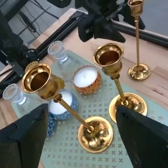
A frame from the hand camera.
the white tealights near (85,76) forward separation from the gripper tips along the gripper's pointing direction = 8.5 inches
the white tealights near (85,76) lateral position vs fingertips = 1.0 inches right
